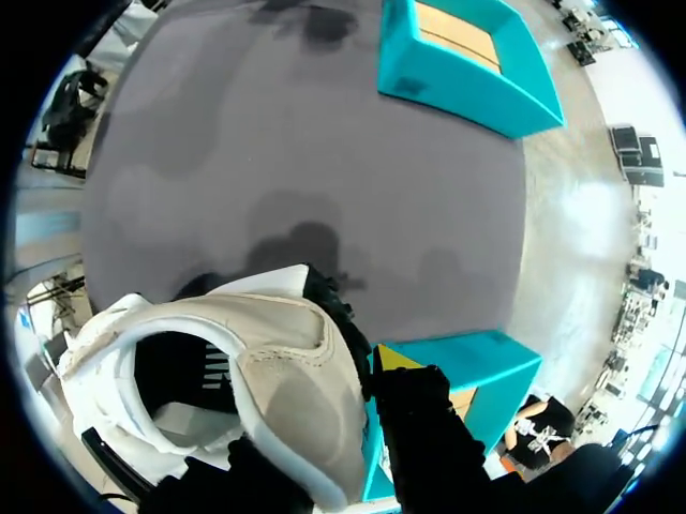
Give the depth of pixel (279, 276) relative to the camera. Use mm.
125 millimeters

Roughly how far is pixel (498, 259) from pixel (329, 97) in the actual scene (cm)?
41 centimeters

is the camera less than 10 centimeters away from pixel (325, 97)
No

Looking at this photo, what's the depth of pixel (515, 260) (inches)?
15 inches

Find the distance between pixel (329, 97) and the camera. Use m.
0.27 meters

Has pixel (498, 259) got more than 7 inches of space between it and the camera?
Yes

